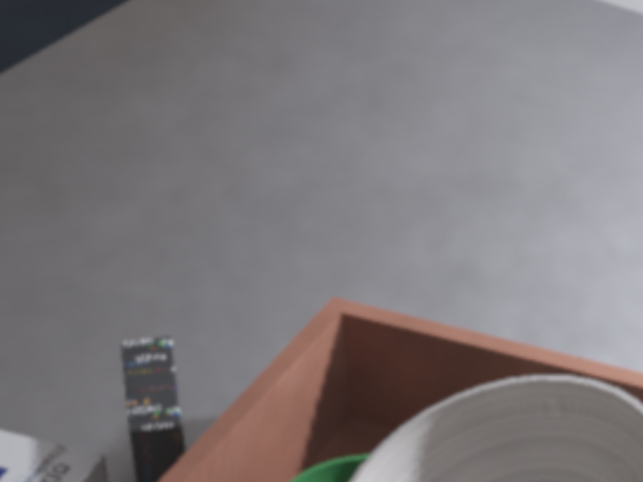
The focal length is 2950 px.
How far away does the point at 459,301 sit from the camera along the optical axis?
175.7 cm

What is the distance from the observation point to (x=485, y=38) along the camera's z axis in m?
2.026

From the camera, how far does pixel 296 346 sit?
5.243 feet

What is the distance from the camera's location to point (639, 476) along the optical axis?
57.26 inches

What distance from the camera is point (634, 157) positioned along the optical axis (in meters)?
1.880

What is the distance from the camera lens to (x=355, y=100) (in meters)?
1.969

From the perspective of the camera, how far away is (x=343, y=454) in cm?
163.3

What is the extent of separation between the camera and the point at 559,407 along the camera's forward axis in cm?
149.6

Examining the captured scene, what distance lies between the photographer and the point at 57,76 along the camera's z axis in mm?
2030
